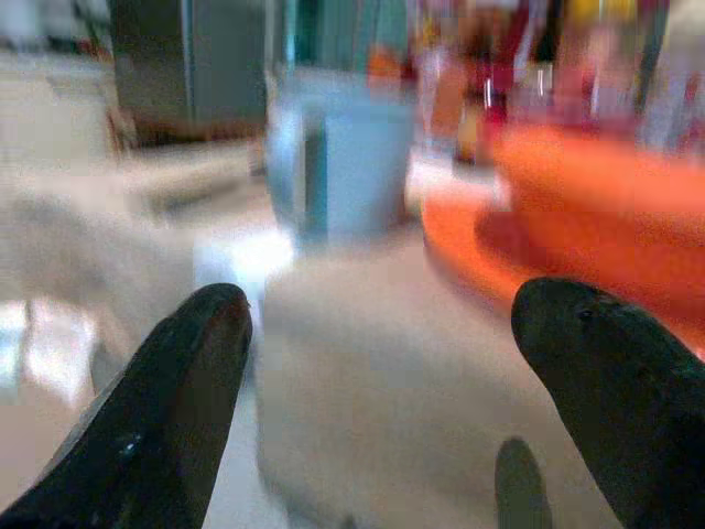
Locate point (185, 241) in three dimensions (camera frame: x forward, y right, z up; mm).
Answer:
(232, -86, 9)

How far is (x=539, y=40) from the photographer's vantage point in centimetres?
50.0

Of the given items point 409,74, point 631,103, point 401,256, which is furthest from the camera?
point 409,74

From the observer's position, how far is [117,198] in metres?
0.28

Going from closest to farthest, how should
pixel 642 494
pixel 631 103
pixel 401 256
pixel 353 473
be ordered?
pixel 642 494, pixel 353 473, pixel 401 256, pixel 631 103

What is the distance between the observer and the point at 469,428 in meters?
0.17

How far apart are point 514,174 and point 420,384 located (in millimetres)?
99

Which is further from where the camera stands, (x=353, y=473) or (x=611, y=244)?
(x=353, y=473)

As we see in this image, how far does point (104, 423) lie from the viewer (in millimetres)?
57

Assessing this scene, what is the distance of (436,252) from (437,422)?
8.8 centimetres

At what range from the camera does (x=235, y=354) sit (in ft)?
0.29

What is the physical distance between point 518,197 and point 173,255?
0.575ft

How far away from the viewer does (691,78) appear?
400 millimetres

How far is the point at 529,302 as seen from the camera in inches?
3.73

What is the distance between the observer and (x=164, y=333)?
2.89 inches

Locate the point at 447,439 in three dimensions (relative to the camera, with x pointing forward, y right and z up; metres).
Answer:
(0.174, 0.038, -0.071)

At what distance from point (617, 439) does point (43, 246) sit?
13.26 inches

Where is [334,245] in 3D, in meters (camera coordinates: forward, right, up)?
(0.245, -0.009, 0.008)

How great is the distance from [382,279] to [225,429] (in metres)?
0.14

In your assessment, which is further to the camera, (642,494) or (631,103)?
(631,103)

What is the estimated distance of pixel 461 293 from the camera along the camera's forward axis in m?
0.20

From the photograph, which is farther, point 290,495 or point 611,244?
point 290,495

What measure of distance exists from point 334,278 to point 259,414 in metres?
0.08
